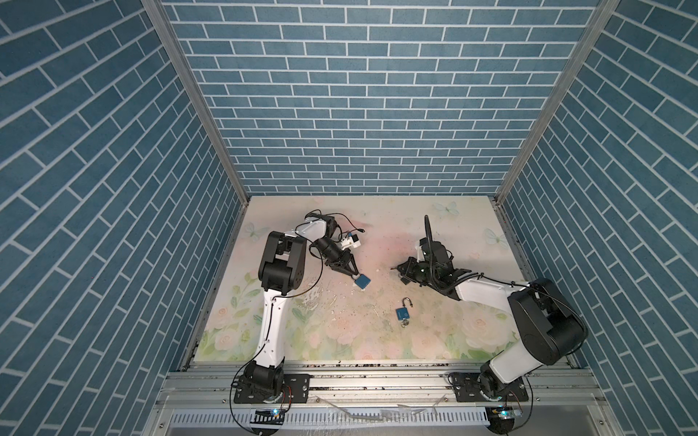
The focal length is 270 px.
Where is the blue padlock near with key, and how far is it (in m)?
(402, 313), 0.883 m
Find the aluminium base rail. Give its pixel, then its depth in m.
(347, 399), 0.746 m
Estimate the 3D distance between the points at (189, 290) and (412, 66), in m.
1.015
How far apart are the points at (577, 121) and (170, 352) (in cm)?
141.3
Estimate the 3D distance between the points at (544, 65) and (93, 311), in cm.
135.0
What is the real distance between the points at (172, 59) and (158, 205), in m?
0.439
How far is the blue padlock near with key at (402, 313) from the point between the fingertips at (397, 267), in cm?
15.4
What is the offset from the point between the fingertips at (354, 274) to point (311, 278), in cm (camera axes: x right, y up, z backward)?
-16.1, -1.8, -0.6
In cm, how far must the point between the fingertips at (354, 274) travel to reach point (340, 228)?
17.3
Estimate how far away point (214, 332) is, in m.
0.858
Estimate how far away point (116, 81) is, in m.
0.614
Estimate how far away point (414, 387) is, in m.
0.771
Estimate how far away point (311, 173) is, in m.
1.166
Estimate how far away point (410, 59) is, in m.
0.815
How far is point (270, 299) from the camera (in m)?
0.636
